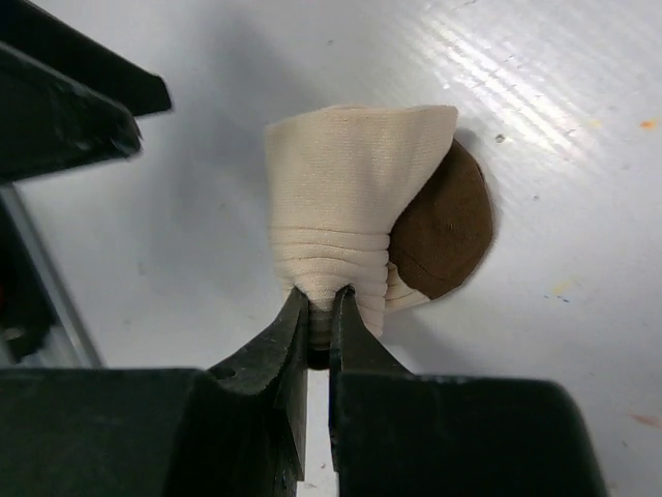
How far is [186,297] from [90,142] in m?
0.148

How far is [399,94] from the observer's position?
0.543 feet

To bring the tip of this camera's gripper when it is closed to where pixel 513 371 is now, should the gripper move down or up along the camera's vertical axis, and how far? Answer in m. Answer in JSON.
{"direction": "down", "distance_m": 0.027}

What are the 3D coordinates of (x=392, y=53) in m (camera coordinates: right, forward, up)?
(0.022, 0.166, 0.079)

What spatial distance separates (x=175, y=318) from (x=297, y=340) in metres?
0.176

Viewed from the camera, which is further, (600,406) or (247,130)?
(247,130)

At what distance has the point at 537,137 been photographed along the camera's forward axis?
5.51 inches

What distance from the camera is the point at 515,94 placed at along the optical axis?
14.3 centimetres

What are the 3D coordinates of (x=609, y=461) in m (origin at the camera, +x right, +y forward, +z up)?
(0.090, 0.133, -0.071)

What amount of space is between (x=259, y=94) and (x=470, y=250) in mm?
130

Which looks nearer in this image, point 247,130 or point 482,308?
point 482,308

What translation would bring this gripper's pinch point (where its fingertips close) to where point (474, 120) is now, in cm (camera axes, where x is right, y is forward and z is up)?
(5.5, 0.2, 6.5)

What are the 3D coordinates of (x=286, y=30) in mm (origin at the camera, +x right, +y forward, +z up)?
(-26, 193, 103)

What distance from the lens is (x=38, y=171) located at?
106 millimetres

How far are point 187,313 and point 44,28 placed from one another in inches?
5.99

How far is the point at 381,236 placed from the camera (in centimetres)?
14.0

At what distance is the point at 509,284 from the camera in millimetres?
147

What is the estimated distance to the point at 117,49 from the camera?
0.266 m

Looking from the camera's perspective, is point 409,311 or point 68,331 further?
point 68,331

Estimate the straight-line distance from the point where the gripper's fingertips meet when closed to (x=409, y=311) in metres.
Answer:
0.040

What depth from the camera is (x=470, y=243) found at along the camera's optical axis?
14.9 centimetres

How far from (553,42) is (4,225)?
16.22 inches

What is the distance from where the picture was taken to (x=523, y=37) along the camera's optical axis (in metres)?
0.141

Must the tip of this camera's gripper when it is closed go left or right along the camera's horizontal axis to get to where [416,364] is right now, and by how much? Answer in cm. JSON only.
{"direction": "right", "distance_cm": 3.7}

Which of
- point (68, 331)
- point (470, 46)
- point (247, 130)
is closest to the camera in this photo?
point (470, 46)

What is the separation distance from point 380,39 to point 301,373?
14.4 cm

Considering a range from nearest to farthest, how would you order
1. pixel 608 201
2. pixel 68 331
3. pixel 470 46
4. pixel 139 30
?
pixel 608 201, pixel 470 46, pixel 139 30, pixel 68 331
